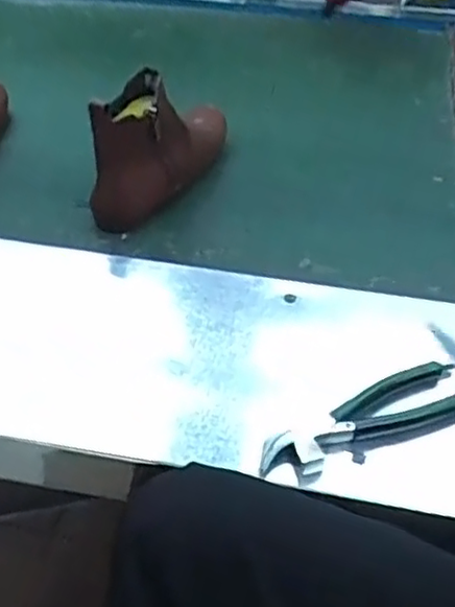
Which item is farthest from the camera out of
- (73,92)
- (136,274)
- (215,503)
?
(73,92)

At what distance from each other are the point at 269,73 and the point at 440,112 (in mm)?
260

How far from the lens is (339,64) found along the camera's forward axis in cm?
105.9

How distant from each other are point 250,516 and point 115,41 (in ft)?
3.082

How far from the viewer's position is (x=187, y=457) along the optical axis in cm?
51.8

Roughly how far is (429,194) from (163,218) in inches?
12.64

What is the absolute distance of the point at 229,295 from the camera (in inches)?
25.87

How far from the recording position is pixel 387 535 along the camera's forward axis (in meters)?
0.487

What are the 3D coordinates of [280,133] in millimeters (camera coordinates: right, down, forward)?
(78, -254, 1063)

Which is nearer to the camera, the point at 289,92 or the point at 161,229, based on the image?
the point at 161,229

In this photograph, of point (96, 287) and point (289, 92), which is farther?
point (289, 92)

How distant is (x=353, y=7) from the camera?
1211 millimetres

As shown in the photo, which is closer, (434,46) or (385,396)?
(385,396)

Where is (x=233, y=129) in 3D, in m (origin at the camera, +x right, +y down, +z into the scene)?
(0.008, -0.271, 1.101)

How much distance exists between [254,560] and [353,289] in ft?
0.957

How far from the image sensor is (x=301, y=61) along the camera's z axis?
1.072 m

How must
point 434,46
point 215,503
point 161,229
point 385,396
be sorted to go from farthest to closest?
point 434,46, point 161,229, point 385,396, point 215,503

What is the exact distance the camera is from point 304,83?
1069 millimetres

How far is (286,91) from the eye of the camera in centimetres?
108.2

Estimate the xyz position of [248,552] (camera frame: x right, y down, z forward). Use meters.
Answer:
(0.014, 0.164, 0.457)

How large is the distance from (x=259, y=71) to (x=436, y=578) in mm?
832

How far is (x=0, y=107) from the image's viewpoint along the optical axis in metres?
0.901

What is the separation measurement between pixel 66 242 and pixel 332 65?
552 millimetres
